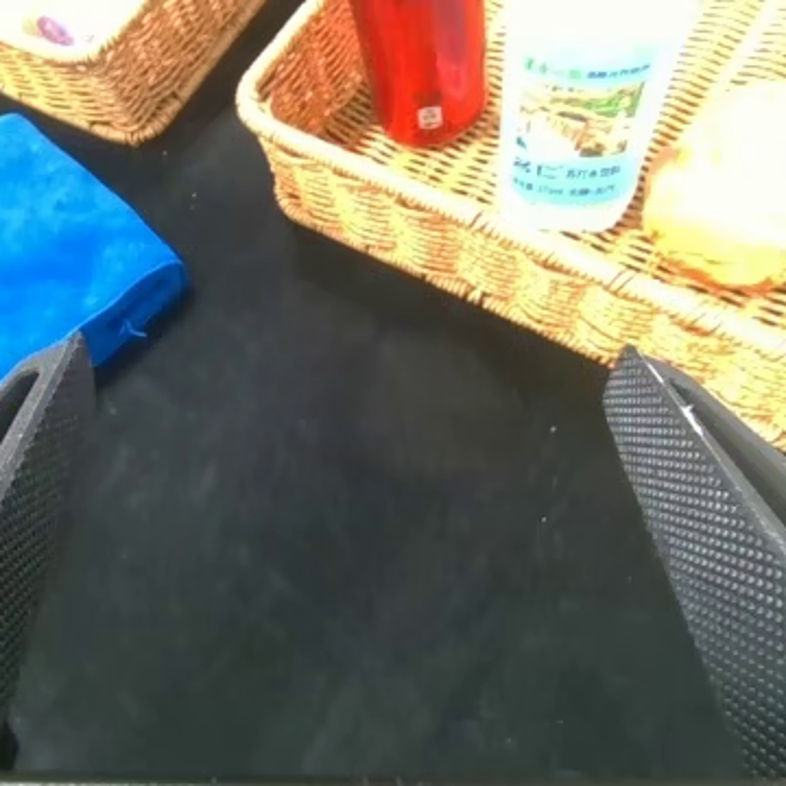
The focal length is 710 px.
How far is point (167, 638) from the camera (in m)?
0.30
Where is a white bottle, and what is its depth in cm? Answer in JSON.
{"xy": [590, 46], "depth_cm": 22.7}
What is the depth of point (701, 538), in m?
0.10
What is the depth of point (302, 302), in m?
0.35
